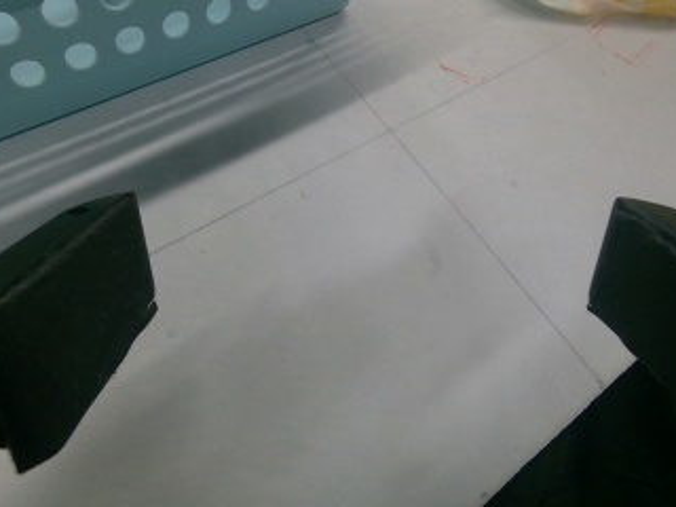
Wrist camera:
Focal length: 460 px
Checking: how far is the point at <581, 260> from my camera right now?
15.5 cm.
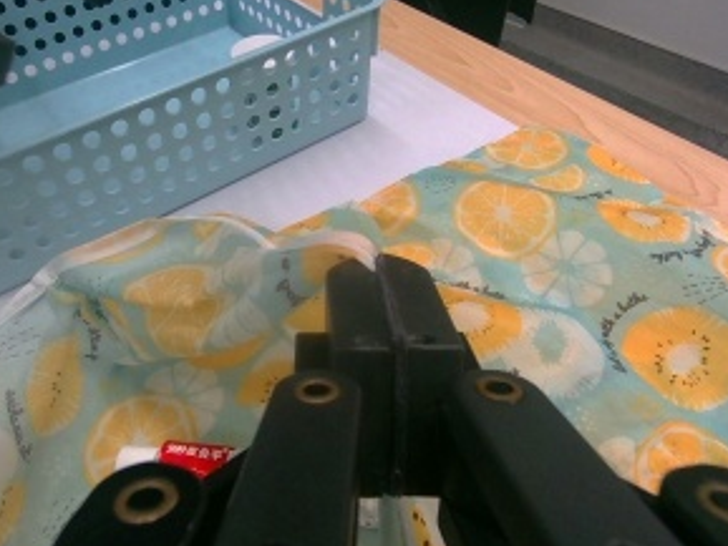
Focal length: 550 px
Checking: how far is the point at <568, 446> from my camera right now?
6.2 cm.
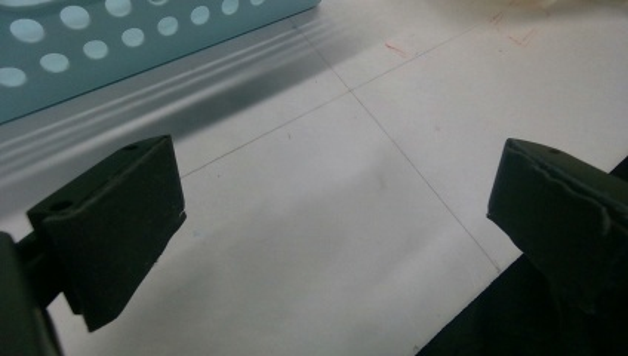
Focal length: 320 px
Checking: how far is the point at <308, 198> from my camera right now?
14.0 cm.
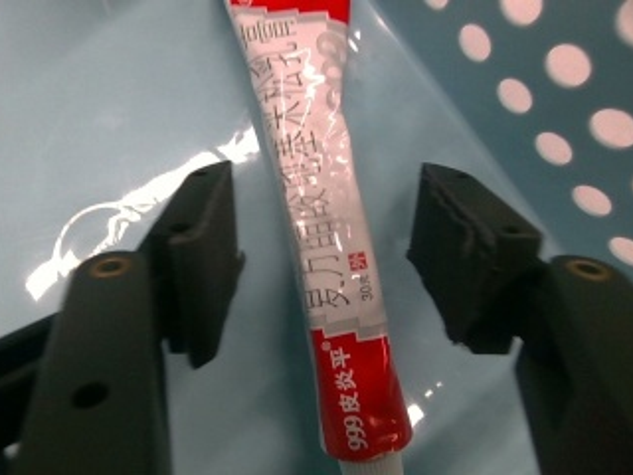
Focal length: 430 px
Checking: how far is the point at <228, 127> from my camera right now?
10.9 cm.
